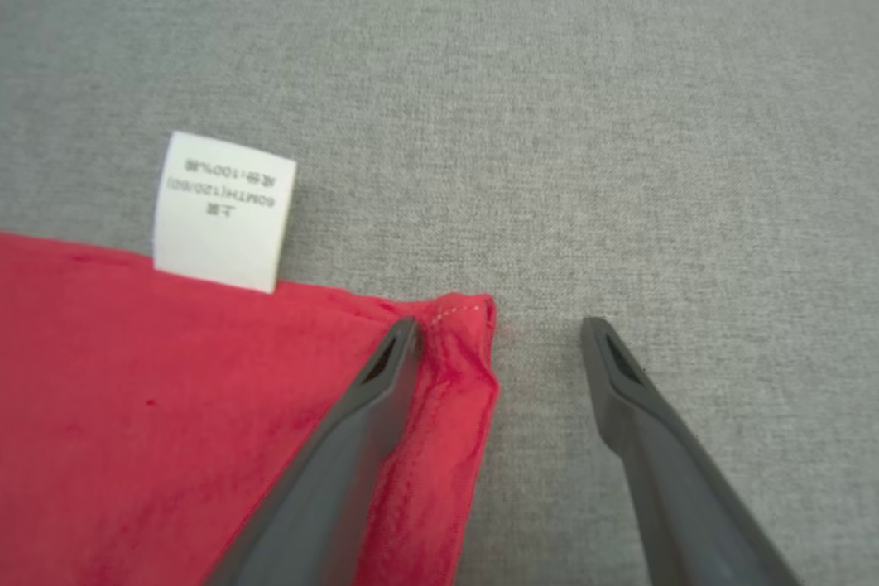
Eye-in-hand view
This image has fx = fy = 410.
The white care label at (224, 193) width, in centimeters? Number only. 3
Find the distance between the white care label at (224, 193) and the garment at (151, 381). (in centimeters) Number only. 5
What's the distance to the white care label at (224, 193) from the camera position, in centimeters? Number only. 9
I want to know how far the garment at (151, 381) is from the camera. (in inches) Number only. 4
